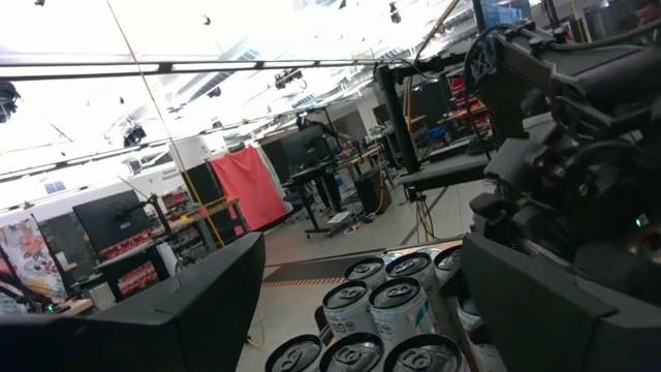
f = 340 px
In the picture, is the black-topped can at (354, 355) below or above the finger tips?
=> Below.
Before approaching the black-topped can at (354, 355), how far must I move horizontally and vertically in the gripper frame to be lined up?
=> Right: 0.6 cm; down: 15.4 cm.
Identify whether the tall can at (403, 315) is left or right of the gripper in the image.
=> Right.
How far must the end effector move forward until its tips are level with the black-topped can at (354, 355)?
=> ~10.2 cm.
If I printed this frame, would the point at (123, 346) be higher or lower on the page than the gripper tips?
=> Lower.
